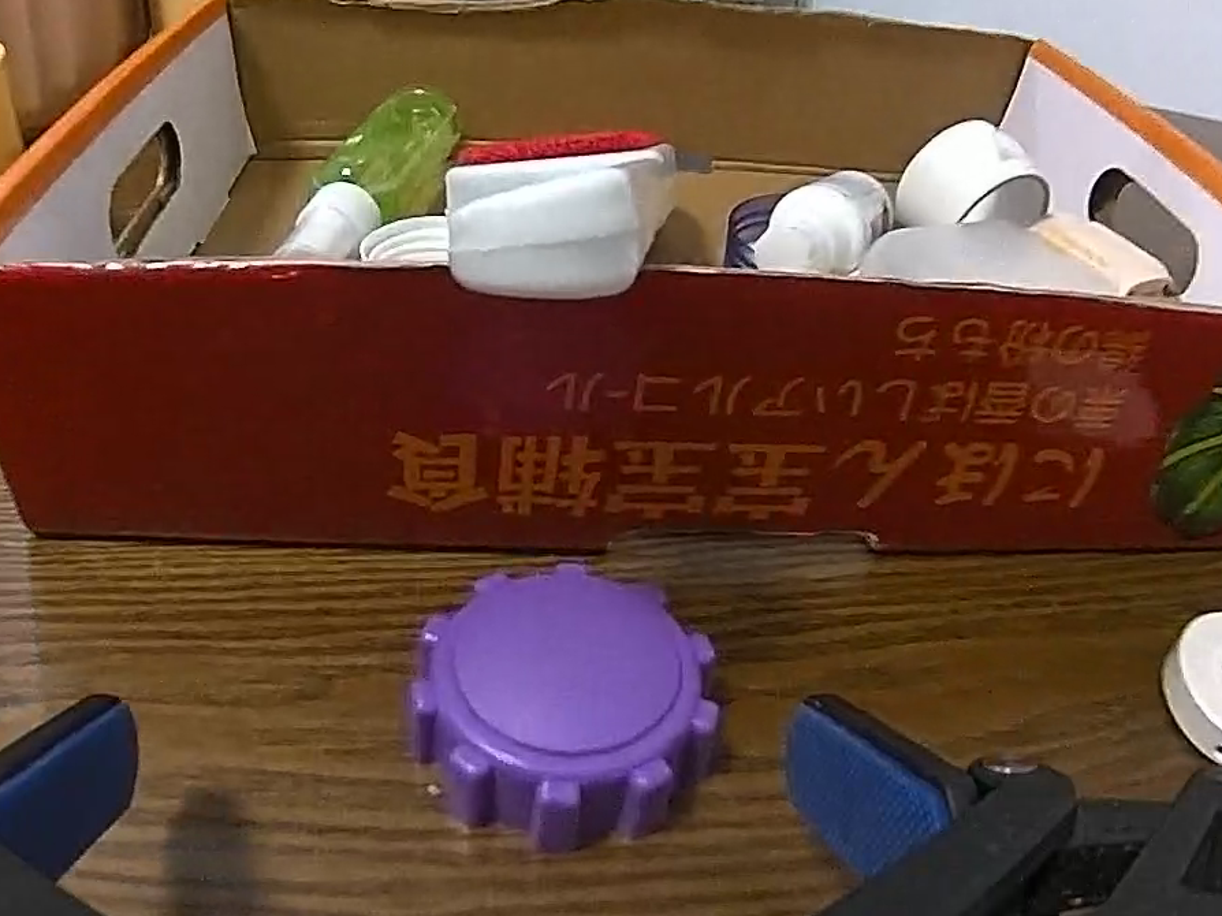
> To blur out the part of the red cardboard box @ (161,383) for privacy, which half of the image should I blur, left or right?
left
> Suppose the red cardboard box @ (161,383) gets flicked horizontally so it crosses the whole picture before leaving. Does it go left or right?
right
